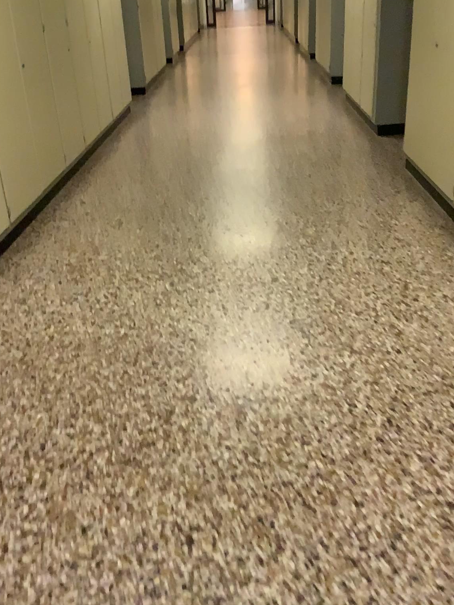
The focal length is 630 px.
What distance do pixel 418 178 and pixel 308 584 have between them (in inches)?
133

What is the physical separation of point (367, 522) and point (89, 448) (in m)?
0.91

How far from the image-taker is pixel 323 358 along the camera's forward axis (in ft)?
8.17

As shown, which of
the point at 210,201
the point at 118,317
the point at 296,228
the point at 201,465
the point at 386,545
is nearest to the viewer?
the point at 386,545

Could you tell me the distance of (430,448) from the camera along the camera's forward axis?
201cm

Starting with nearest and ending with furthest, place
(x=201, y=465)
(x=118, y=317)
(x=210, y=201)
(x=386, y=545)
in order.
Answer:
(x=386, y=545), (x=201, y=465), (x=118, y=317), (x=210, y=201)

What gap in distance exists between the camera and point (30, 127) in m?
4.02

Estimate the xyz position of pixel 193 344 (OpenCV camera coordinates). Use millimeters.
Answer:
(-141, 173, 2643)

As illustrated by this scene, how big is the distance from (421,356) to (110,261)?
1754 millimetres

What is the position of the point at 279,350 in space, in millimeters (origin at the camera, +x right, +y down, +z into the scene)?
(211, 192, 2570)

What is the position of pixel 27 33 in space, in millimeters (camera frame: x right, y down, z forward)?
(-1300, -1752, 4027)

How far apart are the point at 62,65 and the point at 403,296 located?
10.8 ft

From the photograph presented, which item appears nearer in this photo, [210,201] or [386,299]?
[386,299]

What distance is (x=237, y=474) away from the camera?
1950mm

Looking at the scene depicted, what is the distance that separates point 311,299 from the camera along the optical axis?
293 cm

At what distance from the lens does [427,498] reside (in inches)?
71.8

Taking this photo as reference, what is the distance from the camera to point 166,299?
118 inches

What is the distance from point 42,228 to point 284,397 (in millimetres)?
2312

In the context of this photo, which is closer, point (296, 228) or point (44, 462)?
point (44, 462)

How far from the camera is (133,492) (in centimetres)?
191

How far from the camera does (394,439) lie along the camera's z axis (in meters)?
2.05

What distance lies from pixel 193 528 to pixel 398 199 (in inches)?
118
